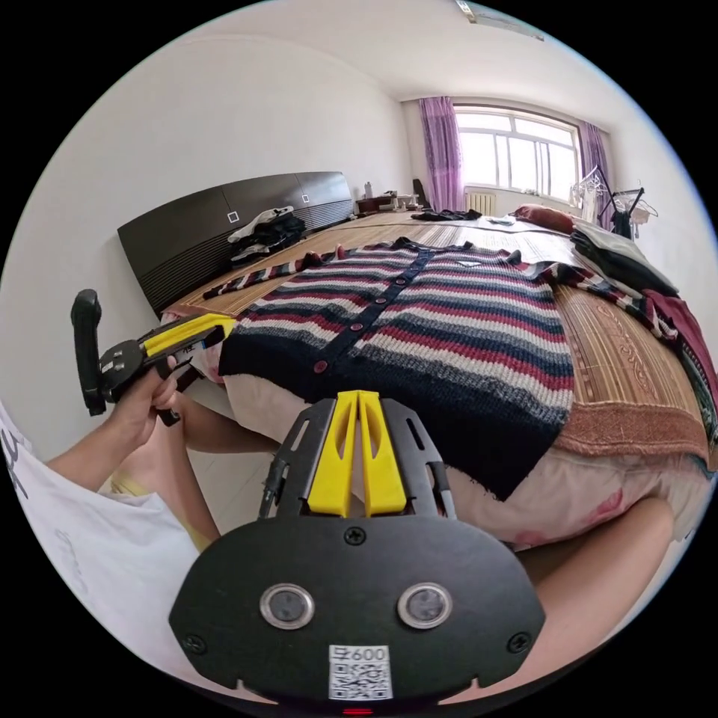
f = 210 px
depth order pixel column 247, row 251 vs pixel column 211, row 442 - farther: pixel column 247, row 251
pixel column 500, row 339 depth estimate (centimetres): 23.8
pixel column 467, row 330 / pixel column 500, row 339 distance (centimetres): 4.9
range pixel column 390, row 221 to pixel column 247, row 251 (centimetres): 93.1
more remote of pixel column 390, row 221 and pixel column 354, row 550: pixel column 390, row 221
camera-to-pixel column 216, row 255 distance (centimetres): 103.7
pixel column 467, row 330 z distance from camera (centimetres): 26.9
